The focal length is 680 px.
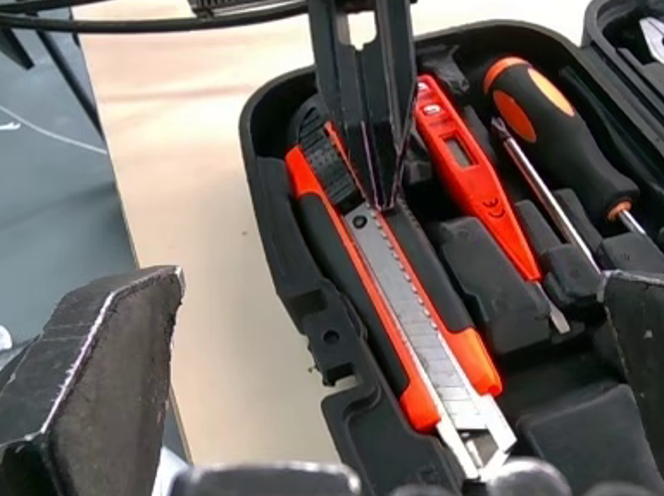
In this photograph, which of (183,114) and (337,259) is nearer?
(337,259)

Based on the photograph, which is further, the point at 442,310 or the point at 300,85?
the point at 300,85

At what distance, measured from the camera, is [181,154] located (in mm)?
292

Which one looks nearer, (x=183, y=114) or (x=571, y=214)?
(x=571, y=214)

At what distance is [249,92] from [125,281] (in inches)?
9.45

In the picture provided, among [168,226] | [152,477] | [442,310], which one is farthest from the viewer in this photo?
[168,226]

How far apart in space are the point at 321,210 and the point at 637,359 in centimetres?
15.4

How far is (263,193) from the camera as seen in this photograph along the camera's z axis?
0.777 ft

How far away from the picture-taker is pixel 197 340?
23.4cm

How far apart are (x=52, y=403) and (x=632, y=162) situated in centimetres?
22.8

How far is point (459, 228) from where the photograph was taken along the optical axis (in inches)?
8.95

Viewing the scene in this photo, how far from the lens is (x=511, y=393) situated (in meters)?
0.204

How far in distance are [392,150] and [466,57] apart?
8.7 cm

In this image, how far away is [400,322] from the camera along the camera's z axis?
0.207 m

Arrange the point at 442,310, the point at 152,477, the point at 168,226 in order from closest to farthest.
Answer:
1. the point at 152,477
2. the point at 442,310
3. the point at 168,226

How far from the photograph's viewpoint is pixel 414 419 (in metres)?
0.190

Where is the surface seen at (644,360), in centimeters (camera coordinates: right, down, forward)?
(4.2, 1.5, 9.1)

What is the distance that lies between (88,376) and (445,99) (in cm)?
22.1

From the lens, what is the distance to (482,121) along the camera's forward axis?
0.895 feet

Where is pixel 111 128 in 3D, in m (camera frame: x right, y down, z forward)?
(-0.097, -0.053, 0.306)

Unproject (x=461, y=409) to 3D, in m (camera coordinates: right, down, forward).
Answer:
(0.036, 0.045, 0.190)

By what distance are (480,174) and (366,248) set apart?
52mm

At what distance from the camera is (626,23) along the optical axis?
0.962 ft
